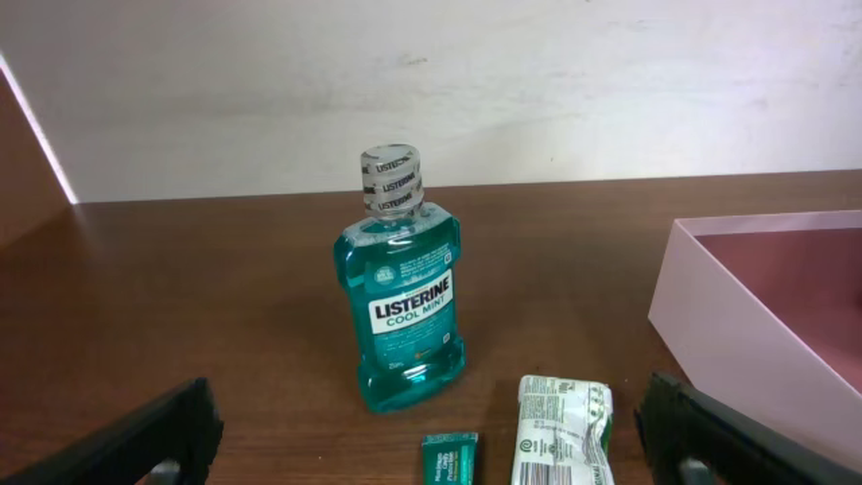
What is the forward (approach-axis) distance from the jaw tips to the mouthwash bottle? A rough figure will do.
Approximately 142 millimeters.

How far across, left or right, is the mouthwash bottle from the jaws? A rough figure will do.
17 millimeters to the left, roughly.

